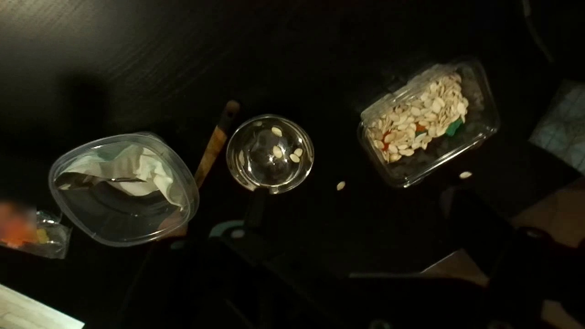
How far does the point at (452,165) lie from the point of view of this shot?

58.0 cm

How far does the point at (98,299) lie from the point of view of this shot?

63.9 cm

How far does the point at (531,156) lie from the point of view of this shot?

58.9 cm

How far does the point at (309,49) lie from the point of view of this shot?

45.6 cm

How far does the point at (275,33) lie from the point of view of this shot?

44.2 cm

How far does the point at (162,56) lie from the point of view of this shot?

44.1 cm

